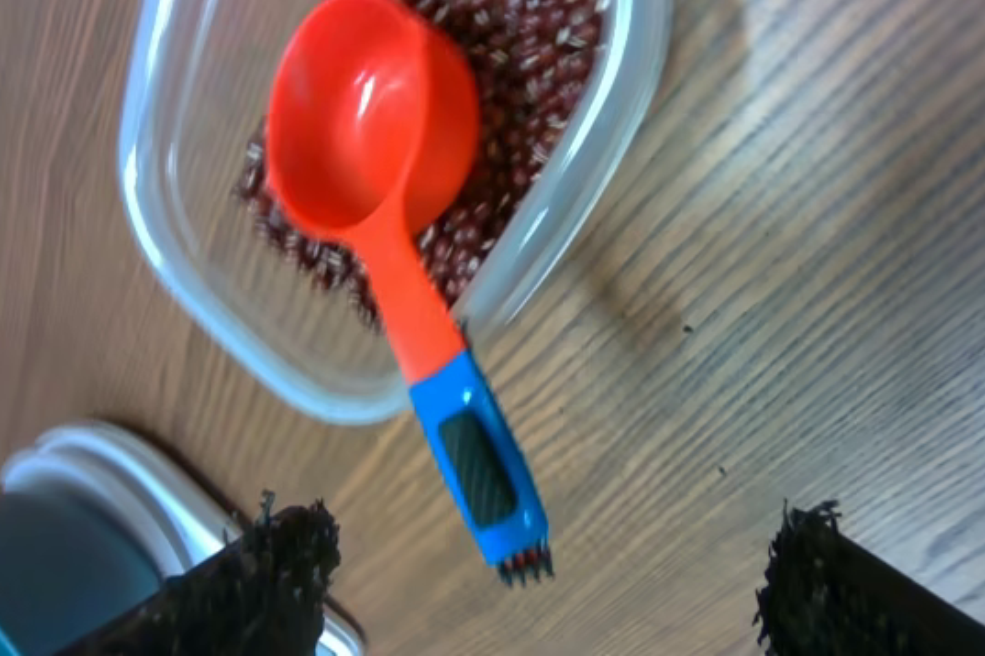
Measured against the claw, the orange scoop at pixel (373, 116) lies left.
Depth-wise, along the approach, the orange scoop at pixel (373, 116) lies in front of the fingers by 11.0 cm.
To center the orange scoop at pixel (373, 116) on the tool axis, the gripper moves 5.5 cm to the left and 5.4 cm up.
